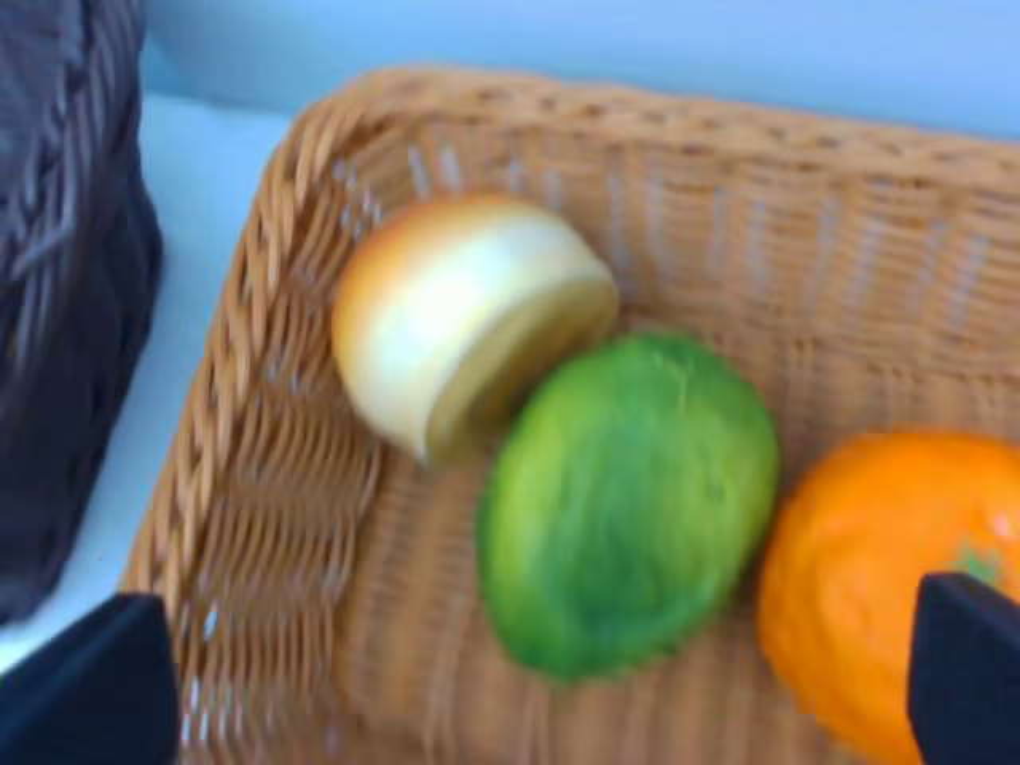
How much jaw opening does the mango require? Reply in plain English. About 2.4 inches across.
